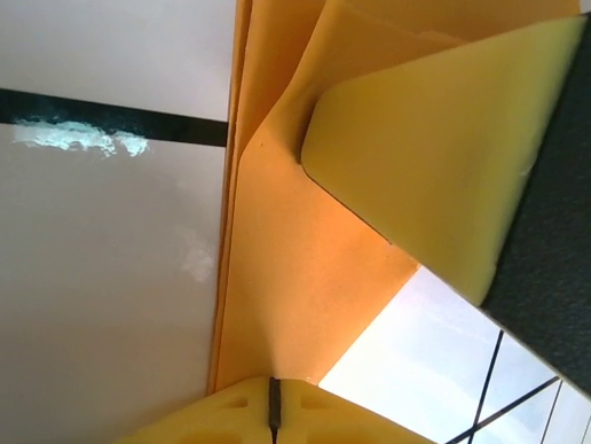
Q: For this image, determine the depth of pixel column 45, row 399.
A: 0.063 metres.
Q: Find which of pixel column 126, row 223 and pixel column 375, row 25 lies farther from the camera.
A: Pixel column 375, row 25.
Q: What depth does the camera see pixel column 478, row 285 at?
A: 0.056 metres.
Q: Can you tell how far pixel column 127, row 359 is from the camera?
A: 0.071 metres.
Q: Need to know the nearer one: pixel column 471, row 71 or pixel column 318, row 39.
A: Pixel column 471, row 71.
